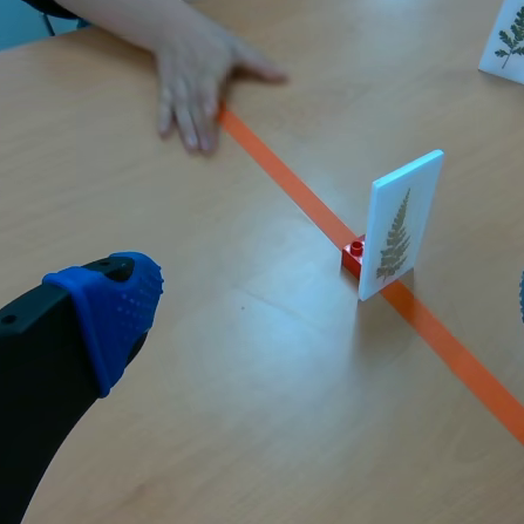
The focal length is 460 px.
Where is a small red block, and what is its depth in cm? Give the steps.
Position in the image: (354, 249)
Opposite edges: (353, 242), (353, 274)
Apparent size = 274 - 242 = 32 px
True size: about 2.5 cm
Distance from the camera = focal length * true size / apparent size = 460 * 2.5 / 32 = 35.9 cm
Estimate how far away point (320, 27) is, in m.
0.580
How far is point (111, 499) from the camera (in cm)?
26.3
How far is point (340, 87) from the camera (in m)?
0.505
